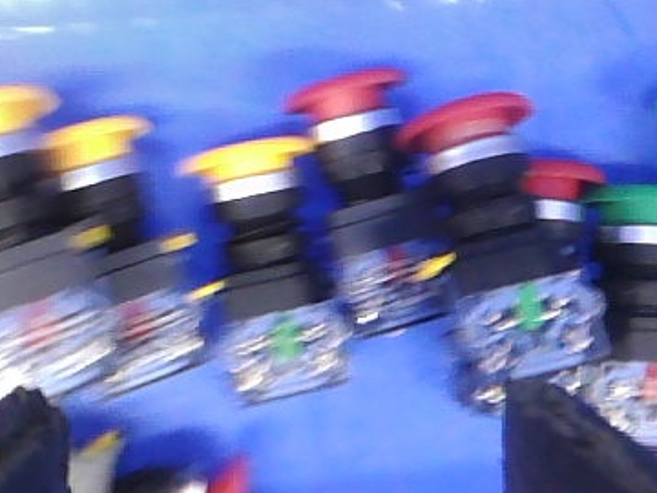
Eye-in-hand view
[request] What's the z-distance of the spot at pixel (402, 62) from the camera, in centimeters? Roughly is fine.
[reply] 30
[request] The spot at pixel (528, 256) is less than 40 centimetres from camera, true? True or false?
[reply] true
[request] Check whether the distance from the camera to the spot at pixel (594, 278) is below 50 centimetres. True or false?
[reply] true
